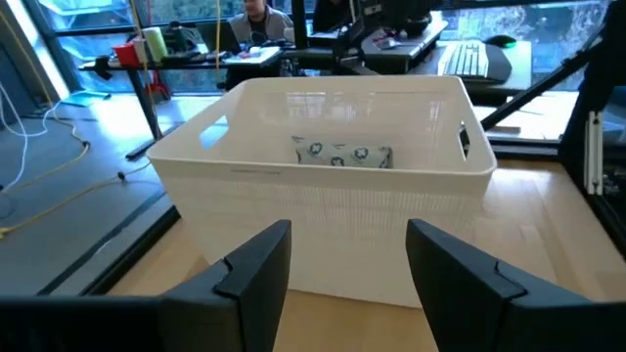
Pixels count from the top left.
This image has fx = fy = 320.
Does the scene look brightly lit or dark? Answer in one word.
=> Bright
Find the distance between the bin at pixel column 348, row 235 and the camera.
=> ~0.345 m
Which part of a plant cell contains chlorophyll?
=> The chloroplasts
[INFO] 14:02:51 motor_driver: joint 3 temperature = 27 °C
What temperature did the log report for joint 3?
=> The log reported 27 °C for joint 3.
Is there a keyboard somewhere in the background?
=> Yes, on a desk.
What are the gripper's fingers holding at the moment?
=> Nothing
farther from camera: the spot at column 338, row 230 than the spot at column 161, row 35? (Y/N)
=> N
